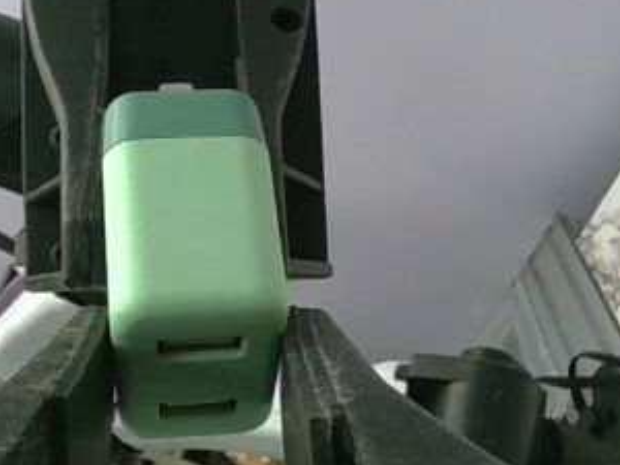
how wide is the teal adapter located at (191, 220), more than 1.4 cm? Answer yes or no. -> yes
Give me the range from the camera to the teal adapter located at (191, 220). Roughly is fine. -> 13 cm, roughly.
